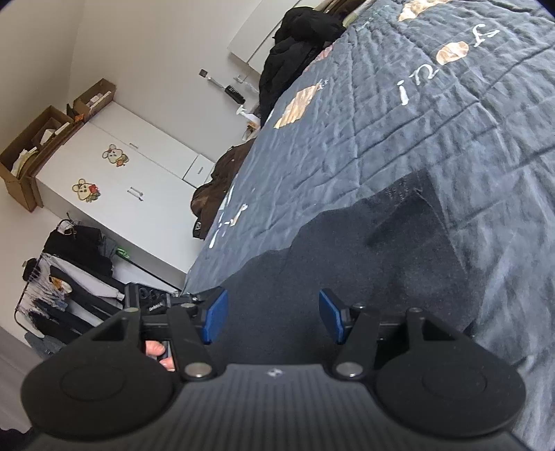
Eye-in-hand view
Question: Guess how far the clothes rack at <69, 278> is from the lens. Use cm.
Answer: Around 140.1 cm.

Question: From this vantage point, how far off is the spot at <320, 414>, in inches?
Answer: Around 1.6 in.

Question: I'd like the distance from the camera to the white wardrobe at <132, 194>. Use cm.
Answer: Around 186.6 cm.

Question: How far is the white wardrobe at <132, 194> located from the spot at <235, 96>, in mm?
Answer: Around 1139 mm.

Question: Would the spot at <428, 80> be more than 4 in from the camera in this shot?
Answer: Yes.

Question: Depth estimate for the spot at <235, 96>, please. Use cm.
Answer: Around 179.8 cm.

